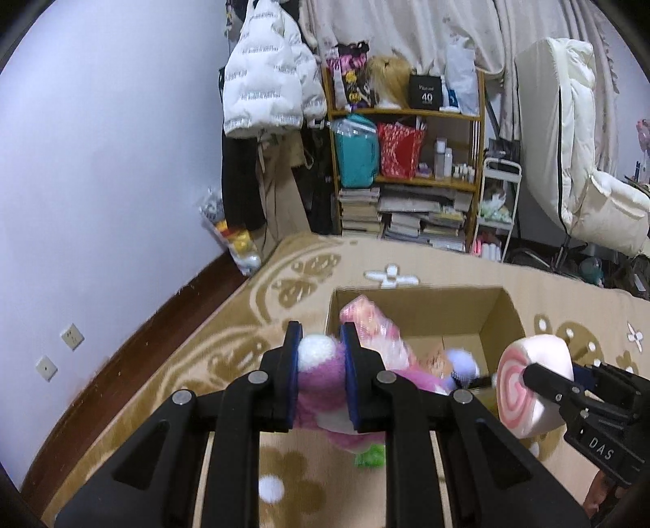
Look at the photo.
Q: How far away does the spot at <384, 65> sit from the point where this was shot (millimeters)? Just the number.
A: 813
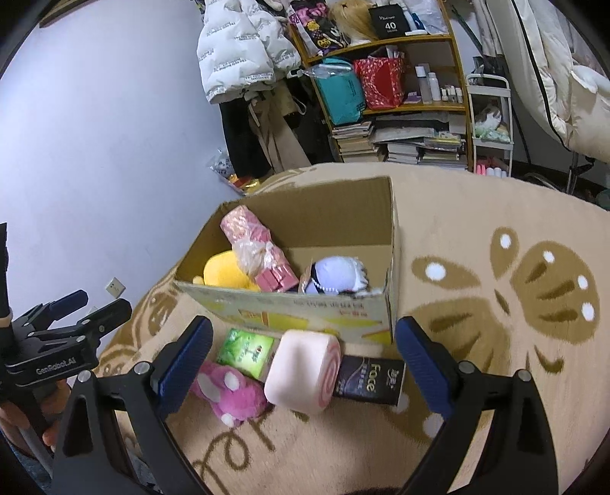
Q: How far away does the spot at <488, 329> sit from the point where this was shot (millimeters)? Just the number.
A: 185
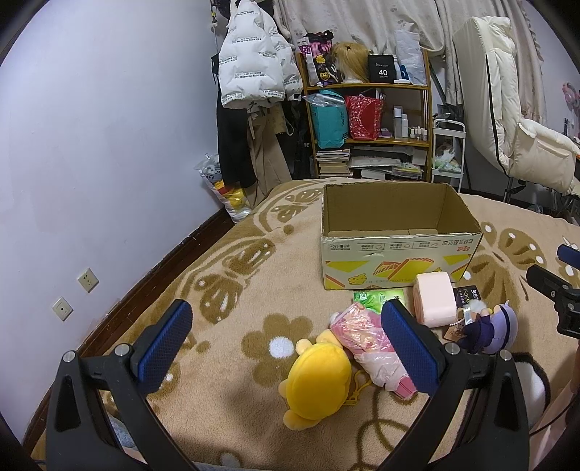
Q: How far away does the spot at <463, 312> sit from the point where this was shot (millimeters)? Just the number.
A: 210
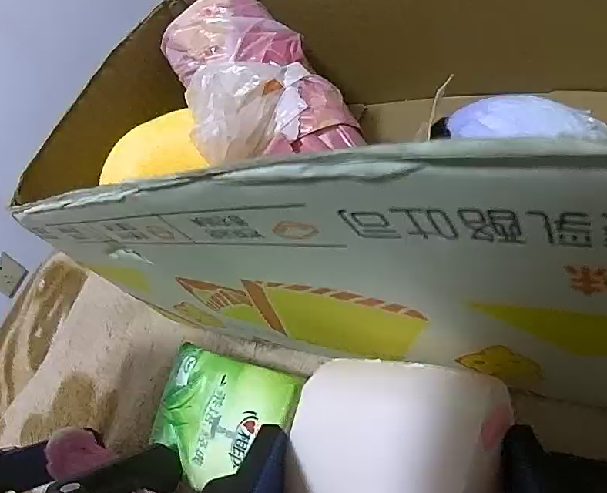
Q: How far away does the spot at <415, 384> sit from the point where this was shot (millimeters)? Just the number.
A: 100
